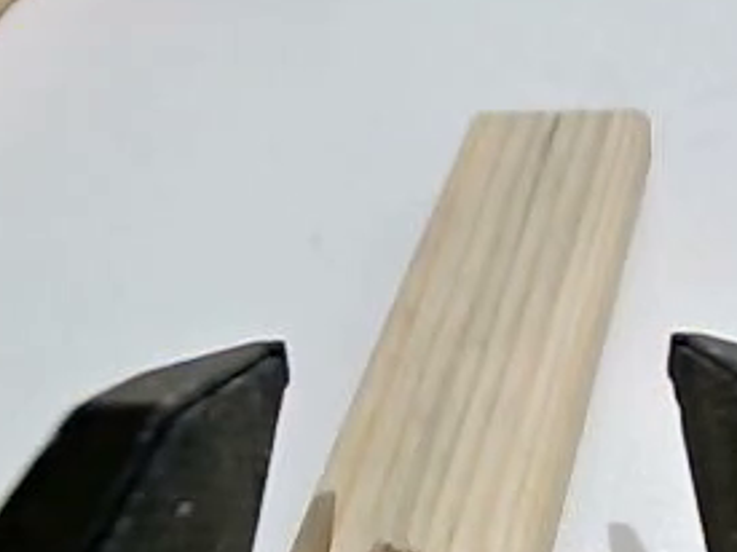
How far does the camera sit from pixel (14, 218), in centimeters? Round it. About 21cm.
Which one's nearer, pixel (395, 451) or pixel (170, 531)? Pixel (170, 531).
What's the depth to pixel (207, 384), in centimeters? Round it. About 8cm.
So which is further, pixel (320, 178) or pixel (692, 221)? Pixel (320, 178).
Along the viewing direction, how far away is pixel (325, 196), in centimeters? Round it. About 19cm.
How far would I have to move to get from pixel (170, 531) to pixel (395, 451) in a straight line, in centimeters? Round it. About 7cm.
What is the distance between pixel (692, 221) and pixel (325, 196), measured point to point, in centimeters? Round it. About 8cm.
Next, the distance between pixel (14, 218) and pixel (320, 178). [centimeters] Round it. About 8cm.
